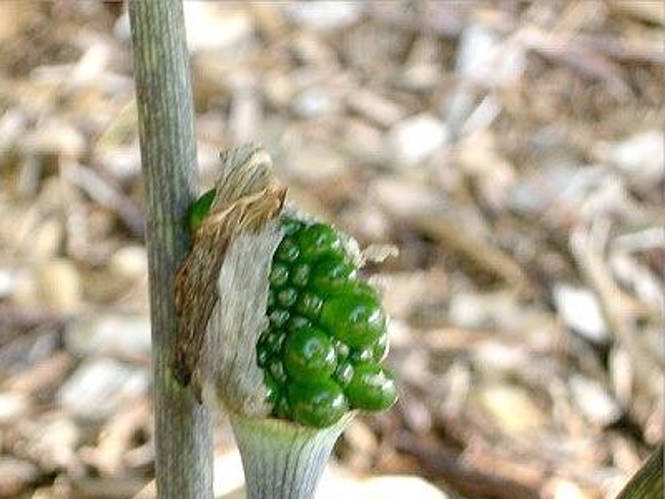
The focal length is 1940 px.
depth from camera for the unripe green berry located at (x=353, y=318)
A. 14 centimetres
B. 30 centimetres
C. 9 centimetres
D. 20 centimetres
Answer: B.
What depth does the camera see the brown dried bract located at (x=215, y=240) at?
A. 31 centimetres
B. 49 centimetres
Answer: A.
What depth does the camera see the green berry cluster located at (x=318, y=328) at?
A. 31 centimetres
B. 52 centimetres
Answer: A.
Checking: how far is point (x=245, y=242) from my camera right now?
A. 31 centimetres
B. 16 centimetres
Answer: A.
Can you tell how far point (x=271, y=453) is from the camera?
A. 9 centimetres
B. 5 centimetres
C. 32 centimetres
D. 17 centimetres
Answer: C.
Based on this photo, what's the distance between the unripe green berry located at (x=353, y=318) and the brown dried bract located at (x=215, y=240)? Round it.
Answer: 3 centimetres.
